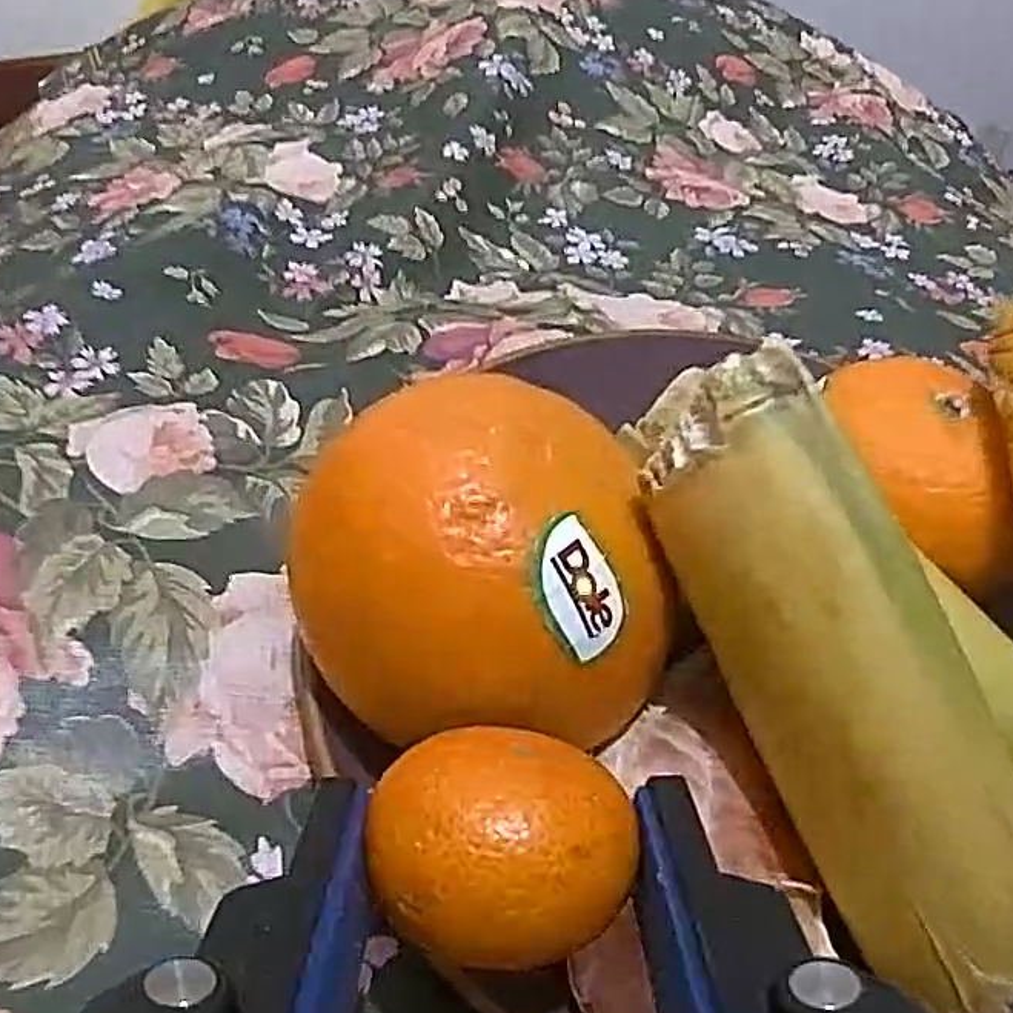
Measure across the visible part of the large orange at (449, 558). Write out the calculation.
Physical size ≈ 5.8 cm
Opposite edges: (286, 555), (661, 564)
Apparent size = √((661 − 286)² + (564 − 555)²) = 375 px
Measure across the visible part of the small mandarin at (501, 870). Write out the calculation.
Physical size ≈ 3.0 cm
Opposite edges: (501, 727), (501, 972)
Apparent size = 972 − 727 = 245 px
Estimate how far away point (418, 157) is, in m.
0.365
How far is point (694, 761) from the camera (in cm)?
14.8
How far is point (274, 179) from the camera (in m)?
0.365
